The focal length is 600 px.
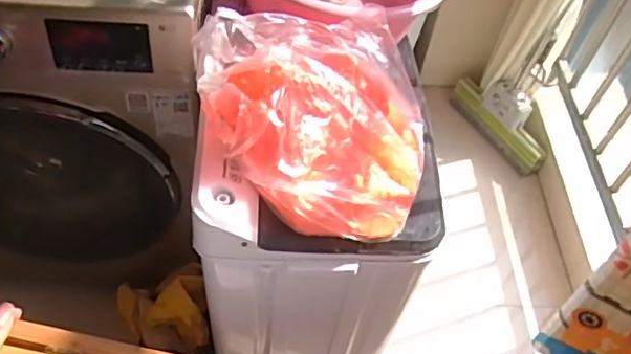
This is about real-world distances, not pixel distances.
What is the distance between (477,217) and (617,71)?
1.676ft

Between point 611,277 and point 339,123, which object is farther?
point 611,277

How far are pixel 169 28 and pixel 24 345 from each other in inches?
21.40

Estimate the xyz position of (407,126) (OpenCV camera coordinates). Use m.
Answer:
(0.131, -0.073, 0.856)

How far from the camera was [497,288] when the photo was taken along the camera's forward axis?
1553 mm

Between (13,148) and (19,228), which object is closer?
(13,148)

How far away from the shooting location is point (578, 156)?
181.4 cm

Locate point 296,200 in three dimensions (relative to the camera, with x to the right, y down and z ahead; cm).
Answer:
(-2.5, 3.0, 75.7)

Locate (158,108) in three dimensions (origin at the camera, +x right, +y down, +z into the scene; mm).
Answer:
(-254, -111, 961)

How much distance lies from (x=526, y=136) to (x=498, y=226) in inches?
11.83

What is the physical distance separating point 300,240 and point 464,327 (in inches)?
35.82

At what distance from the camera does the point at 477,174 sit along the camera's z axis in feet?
5.723

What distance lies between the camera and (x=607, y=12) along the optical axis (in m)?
1.591

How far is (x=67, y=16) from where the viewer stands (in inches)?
33.17

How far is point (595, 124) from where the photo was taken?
160.8cm

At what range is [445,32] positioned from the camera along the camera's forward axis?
1.761m

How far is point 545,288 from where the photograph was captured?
1.708m

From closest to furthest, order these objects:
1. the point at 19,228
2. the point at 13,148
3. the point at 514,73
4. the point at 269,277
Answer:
the point at 269,277 < the point at 13,148 < the point at 19,228 < the point at 514,73

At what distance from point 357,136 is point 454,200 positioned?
1.026 meters

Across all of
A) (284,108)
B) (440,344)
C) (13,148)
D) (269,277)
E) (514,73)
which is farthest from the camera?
(514,73)

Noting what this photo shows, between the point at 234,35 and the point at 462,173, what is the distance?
1.153 meters

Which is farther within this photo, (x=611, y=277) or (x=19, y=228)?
(x=19, y=228)

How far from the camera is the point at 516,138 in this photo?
1.770 metres
